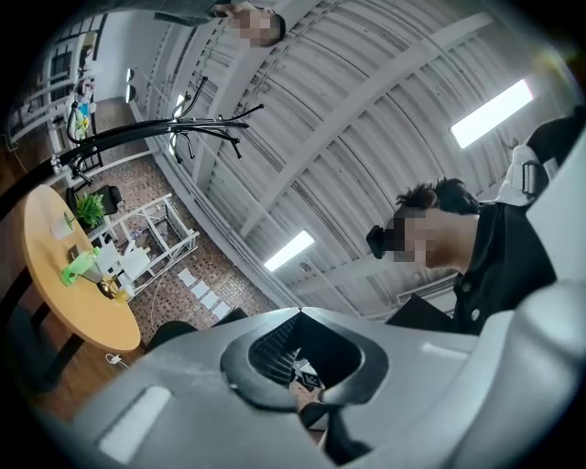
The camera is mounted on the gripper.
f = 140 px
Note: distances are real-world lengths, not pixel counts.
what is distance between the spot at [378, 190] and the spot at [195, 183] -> 3.37 metres
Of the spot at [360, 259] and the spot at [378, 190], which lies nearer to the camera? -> The spot at [378, 190]
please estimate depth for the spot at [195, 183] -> 2.47 metres
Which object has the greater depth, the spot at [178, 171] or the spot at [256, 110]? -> The spot at [178, 171]
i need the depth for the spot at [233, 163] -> 2.24 metres
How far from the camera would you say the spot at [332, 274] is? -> 2.40 metres
